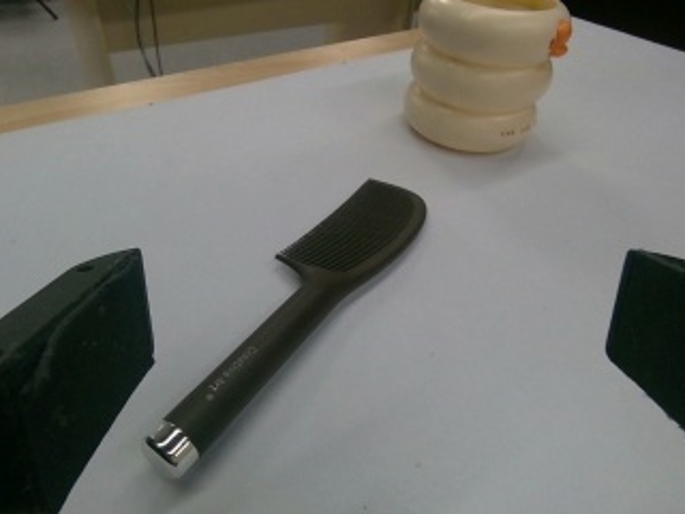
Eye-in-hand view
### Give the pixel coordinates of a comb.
(305, 311)

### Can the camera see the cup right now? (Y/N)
Y

